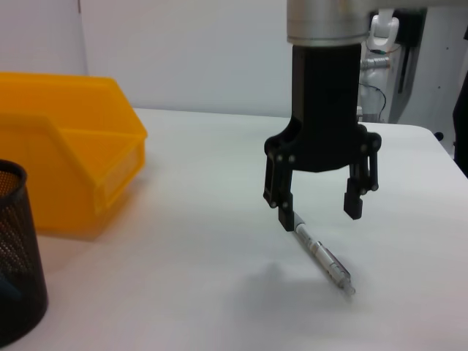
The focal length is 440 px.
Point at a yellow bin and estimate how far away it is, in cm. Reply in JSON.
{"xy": [66, 146], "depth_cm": 37.4}
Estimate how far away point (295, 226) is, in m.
0.421
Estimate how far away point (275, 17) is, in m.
0.719
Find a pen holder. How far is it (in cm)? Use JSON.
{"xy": [18, 256], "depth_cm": 29.0}
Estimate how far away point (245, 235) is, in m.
0.420
